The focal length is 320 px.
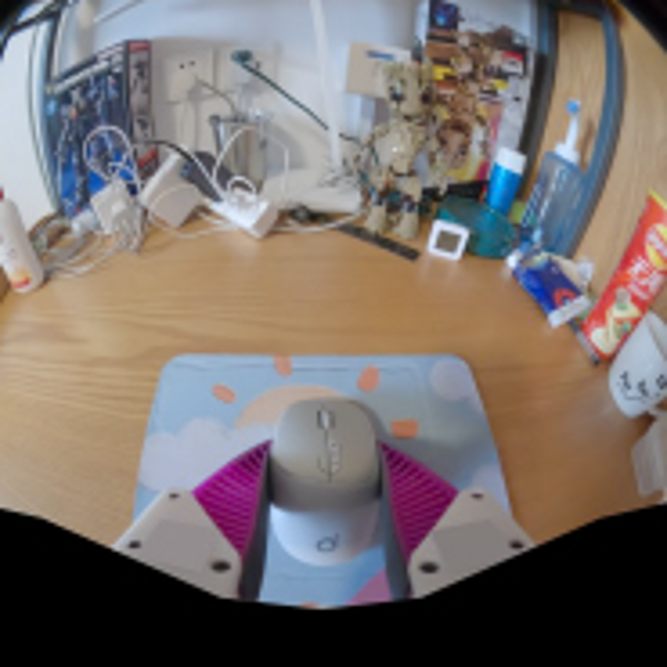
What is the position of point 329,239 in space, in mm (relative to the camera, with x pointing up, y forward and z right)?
(115, 375, -4)

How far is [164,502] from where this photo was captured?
0.280 ft

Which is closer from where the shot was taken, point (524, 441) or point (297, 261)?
point (524, 441)

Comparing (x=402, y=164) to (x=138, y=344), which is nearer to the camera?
(x=138, y=344)

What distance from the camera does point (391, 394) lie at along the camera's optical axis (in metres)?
0.239

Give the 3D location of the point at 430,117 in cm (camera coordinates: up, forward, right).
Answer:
(29.6, 34.4, 13.8)

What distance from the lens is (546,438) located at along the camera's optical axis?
216 mm

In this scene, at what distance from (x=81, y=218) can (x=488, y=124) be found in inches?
26.43

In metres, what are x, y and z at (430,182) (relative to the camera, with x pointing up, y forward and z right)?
(0.202, 0.376, 0.133)

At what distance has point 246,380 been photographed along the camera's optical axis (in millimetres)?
237

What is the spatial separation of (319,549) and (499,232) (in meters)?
0.412

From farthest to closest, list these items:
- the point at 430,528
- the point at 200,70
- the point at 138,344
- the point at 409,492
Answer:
the point at 200,70 → the point at 138,344 → the point at 409,492 → the point at 430,528

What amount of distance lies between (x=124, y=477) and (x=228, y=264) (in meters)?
0.243

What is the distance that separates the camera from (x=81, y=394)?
0.671ft

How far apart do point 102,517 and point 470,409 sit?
294mm

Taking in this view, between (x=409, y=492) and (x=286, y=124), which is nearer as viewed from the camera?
(x=409, y=492)

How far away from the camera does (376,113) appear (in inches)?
15.72

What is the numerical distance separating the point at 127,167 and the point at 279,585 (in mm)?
538

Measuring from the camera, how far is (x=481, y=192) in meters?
0.456

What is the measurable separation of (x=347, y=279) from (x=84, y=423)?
0.953ft

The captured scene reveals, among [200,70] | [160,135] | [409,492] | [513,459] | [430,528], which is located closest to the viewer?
[430,528]

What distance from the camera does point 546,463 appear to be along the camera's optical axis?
0.654ft

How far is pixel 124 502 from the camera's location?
0.157m
